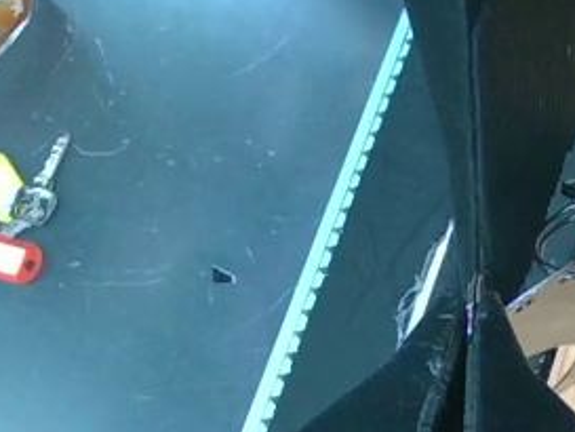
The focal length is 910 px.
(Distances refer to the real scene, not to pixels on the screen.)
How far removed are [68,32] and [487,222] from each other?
0.458 metres

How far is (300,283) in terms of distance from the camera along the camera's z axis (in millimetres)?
462

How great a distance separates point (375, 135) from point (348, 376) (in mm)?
123

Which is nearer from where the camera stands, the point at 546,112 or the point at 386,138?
the point at 546,112

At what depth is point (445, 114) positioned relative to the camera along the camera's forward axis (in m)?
0.154

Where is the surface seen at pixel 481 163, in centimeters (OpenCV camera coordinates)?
(3.3, -0.9, 15.3)

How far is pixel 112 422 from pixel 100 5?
245 mm

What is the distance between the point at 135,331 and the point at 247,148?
0.109 metres

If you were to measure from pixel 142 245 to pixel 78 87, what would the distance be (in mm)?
111

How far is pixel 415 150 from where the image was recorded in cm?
45.8

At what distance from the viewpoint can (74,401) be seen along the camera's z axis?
0.493m

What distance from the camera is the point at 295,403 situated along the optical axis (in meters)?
0.444

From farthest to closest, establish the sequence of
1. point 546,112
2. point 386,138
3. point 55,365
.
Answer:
point 55,365, point 386,138, point 546,112

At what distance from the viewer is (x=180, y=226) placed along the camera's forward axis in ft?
1.642

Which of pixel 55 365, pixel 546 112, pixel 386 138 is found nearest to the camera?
pixel 546 112

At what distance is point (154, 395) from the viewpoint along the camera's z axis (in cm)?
47.6

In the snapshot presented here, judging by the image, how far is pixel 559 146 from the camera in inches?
6.71

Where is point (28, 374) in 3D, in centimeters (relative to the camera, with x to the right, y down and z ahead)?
(-12.7, 8.0, 50.9)

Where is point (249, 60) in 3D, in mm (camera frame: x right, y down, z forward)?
(-18, -86, 517)

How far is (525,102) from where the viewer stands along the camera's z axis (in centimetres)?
15.8

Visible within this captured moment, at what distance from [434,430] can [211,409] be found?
1.250ft
